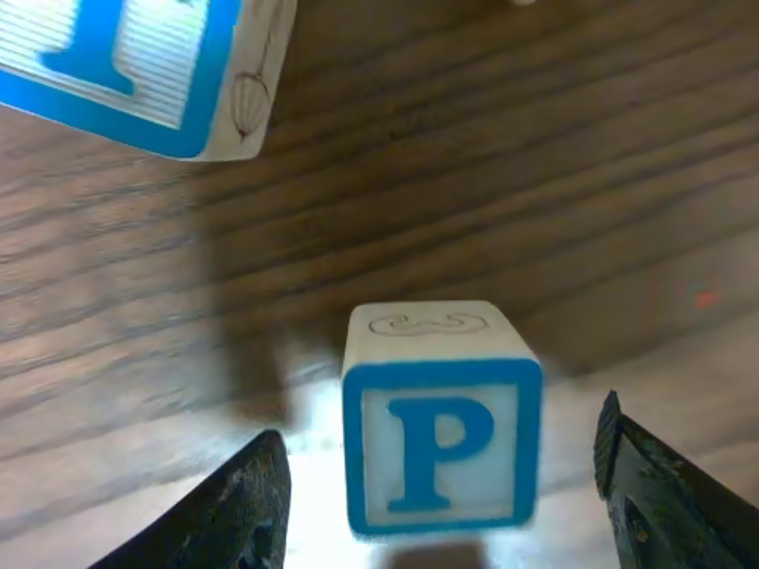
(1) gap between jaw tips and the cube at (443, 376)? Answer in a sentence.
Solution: The Euclidean distance from the gripper fingertips to the cube at (443, 376) is 31 mm.
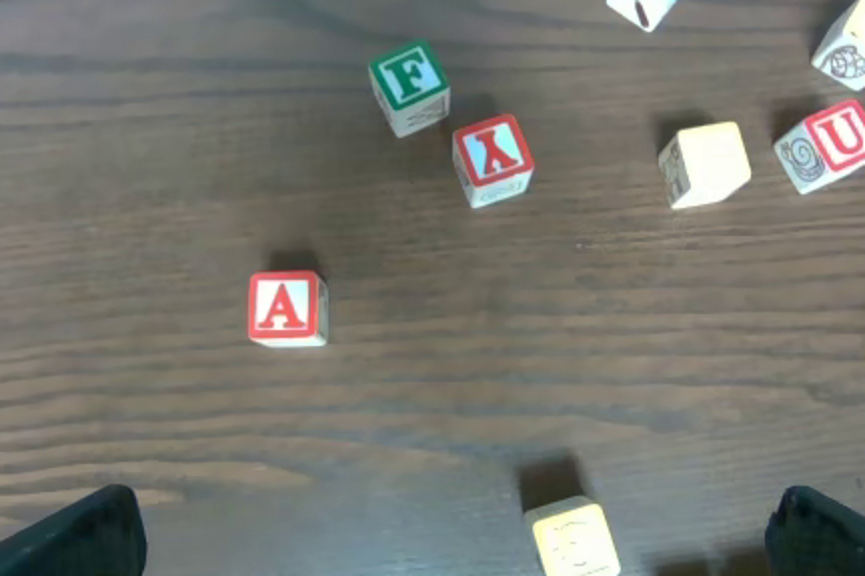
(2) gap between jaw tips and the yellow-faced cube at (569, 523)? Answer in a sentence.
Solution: The Euclidean distance from the gripper fingertips to the yellow-faced cube at (569, 523) is 194 mm.
